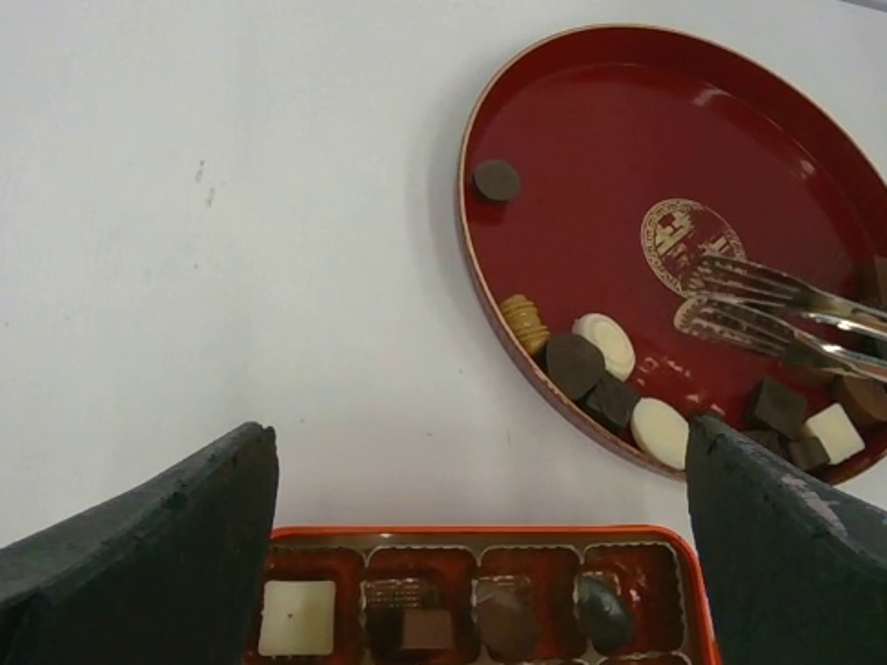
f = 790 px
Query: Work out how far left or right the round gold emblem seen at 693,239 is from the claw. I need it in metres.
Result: 0.124 m right.
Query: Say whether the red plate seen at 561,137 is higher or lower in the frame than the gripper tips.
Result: Higher.
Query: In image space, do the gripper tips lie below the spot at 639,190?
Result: Yes.
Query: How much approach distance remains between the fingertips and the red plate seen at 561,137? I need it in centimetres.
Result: 30.3 cm.
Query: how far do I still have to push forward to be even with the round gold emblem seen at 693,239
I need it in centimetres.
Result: 25.8 cm.
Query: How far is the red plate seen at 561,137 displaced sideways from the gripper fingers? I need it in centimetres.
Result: 4.7 cm right.
